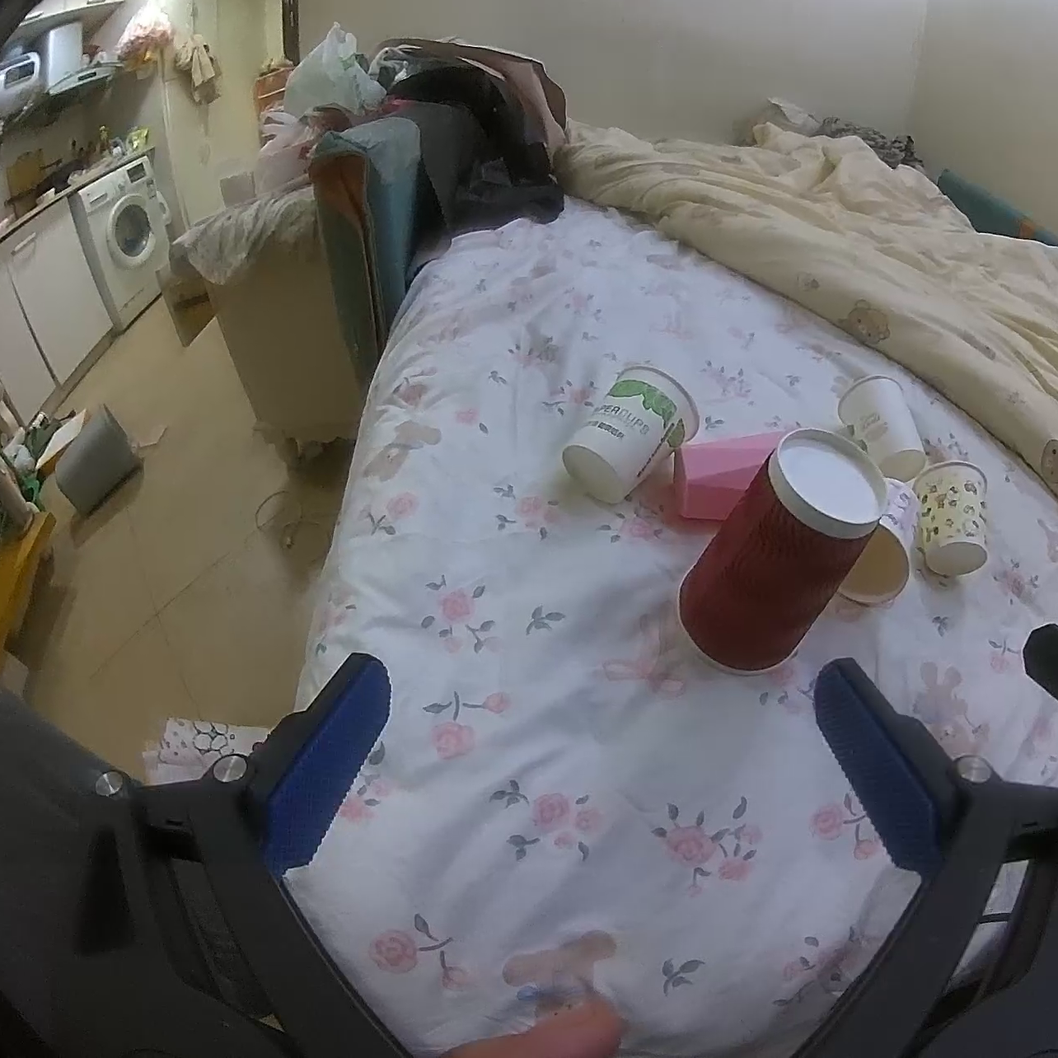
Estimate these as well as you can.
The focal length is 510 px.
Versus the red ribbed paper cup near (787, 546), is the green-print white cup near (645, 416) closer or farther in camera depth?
farther
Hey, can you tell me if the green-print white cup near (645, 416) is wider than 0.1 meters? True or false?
false
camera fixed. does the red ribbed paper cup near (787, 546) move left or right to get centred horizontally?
left
